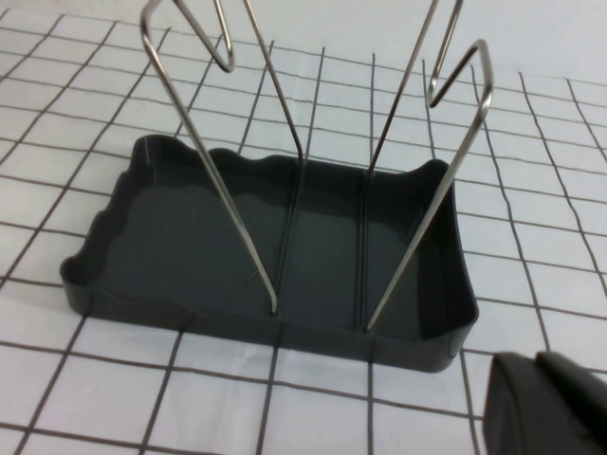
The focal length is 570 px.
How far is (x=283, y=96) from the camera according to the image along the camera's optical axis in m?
0.495

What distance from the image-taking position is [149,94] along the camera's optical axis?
474mm

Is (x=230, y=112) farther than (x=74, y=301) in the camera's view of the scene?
Yes

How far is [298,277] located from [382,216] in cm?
8.8

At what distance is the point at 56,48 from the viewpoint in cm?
50.8

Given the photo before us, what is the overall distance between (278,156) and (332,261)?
94 millimetres

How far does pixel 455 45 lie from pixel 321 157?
23.9 cm

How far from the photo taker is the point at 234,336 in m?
0.301

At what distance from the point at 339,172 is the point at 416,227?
2.59 inches

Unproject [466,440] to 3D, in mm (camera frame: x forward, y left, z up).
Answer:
(284, -81, -98)

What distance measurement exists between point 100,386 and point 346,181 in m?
0.212

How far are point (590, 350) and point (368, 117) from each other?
259 mm

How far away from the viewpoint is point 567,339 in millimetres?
342

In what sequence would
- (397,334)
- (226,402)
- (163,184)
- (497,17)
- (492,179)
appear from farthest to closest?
(497,17), (492,179), (163,184), (397,334), (226,402)

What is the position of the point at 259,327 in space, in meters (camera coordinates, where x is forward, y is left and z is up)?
(0.294, 0.022, -0.045)

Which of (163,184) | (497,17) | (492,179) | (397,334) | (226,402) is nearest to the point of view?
(226,402)

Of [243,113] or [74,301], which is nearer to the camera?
[74,301]

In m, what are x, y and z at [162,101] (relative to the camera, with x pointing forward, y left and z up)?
(0.468, 0.113, 0.112)

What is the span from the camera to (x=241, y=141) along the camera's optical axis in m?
0.444

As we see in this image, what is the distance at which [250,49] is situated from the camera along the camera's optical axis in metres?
0.555

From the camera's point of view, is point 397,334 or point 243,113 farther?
point 243,113

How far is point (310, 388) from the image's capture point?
0.292m

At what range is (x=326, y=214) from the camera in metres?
0.390
